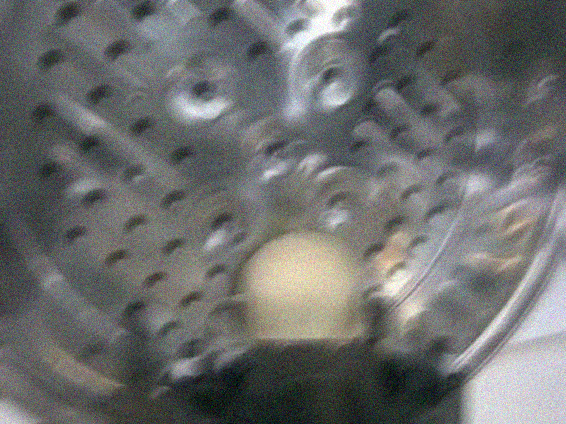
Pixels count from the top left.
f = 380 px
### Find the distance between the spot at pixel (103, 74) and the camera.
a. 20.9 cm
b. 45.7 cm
a

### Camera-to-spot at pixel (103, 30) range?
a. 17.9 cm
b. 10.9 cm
a

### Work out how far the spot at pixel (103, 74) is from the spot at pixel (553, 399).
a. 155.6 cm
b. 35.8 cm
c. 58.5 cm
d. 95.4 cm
c

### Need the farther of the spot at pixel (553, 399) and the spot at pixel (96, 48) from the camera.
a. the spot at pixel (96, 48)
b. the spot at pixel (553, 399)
b

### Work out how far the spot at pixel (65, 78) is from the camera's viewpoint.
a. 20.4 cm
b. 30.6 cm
a

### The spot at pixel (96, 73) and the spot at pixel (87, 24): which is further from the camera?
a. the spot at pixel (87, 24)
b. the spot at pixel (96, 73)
b

